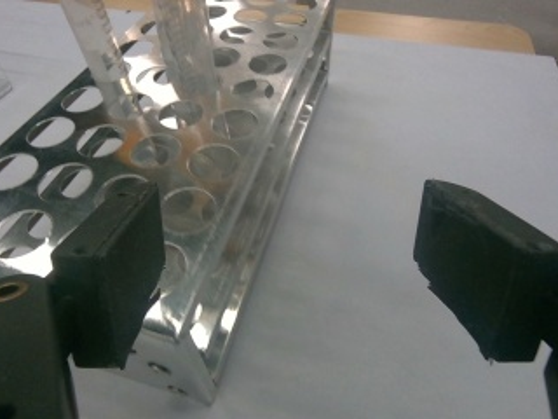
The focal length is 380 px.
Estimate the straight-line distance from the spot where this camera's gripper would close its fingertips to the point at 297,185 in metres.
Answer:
0.123

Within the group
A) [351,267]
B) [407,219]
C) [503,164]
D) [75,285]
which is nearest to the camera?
[75,285]

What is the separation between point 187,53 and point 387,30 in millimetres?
318

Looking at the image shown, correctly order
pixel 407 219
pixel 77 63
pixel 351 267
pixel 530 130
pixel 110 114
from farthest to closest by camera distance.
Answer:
pixel 77 63 → pixel 530 130 → pixel 407 219 → pixel 351 267 → pixel 110 114

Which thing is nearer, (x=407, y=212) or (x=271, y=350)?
(x=271, y=350)

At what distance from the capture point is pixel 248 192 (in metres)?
0.140

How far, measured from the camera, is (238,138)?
0.147 metres

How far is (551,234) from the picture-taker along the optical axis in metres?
0.213

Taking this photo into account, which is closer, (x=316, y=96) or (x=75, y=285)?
(x=75, y=285)

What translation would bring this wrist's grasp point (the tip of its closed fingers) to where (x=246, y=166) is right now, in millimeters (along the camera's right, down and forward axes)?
(-16, -22, 26)

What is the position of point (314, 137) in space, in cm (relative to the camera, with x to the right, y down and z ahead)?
(2.4, -5.0, 26.3)

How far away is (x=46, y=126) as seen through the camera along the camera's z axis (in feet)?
0.516

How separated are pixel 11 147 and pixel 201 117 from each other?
0.075 meters

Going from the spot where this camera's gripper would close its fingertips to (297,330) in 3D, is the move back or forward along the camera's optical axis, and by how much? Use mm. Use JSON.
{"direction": "forward", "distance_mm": 64}

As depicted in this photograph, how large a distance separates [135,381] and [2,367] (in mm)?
126

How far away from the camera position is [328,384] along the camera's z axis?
0.162 meters

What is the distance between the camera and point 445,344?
0.174 metres

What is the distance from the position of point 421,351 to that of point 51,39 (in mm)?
404

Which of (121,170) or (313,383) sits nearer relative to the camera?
(121,170)

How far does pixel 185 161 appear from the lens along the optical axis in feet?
0.455

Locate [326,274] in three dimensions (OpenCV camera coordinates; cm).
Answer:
(2.4, 3.3, 19.6)

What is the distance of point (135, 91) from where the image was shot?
167 mm

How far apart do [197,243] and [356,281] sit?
0.103 metres

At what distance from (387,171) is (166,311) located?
0.180m

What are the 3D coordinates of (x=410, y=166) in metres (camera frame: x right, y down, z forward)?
(0.084, -0.027, 0.246)

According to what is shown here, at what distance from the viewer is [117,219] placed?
78mm

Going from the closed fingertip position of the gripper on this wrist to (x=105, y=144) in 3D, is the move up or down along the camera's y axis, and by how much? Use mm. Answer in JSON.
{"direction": "up", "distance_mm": 33}
